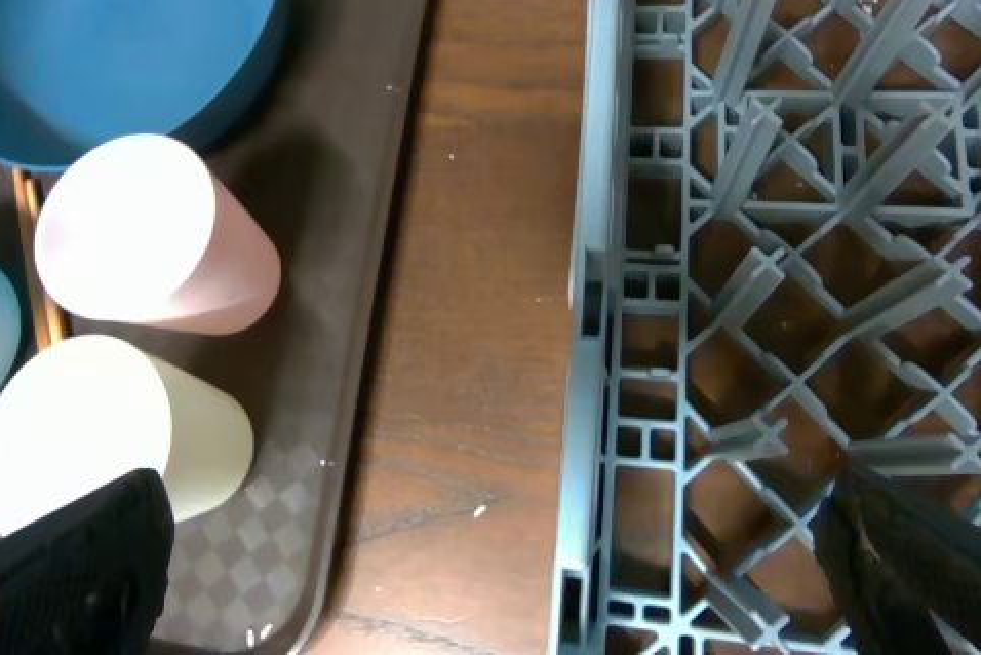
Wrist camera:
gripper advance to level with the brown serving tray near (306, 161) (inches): 10.7
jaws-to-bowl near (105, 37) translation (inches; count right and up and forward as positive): -8.9, 1.6, 13.4
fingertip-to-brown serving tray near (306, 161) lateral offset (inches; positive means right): -3.7
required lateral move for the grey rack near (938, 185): right
